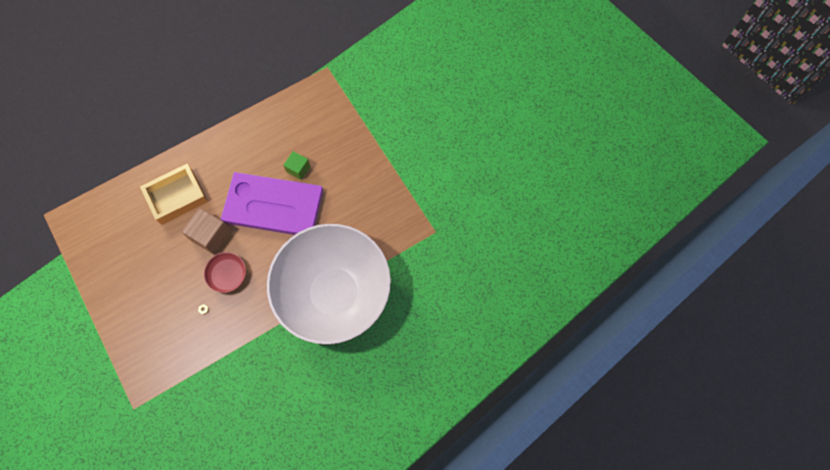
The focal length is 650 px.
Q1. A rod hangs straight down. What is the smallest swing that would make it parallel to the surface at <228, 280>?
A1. 90°.

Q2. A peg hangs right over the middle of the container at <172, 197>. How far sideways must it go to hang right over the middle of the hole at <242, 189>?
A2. 4.6 in.

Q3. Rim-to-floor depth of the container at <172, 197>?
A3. 0.9 in.

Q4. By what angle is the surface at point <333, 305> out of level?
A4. 0°.

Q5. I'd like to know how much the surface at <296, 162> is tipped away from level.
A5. 0°.

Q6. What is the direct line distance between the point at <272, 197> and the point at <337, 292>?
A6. 7.8 in.

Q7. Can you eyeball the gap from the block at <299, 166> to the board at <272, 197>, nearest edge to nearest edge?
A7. 0.4 in.

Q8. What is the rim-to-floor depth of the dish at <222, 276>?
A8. 0.6 in.

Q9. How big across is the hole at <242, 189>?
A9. 1.1 in.

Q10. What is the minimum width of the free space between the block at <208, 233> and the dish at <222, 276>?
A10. 0.4 in.

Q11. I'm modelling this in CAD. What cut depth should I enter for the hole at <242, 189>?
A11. 0.3 in.

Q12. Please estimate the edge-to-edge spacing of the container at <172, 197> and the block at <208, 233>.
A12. 1.0 in.

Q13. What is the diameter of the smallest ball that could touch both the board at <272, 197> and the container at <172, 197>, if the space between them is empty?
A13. 1.4 in.

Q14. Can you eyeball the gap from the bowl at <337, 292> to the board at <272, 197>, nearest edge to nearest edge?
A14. 1.0 in.

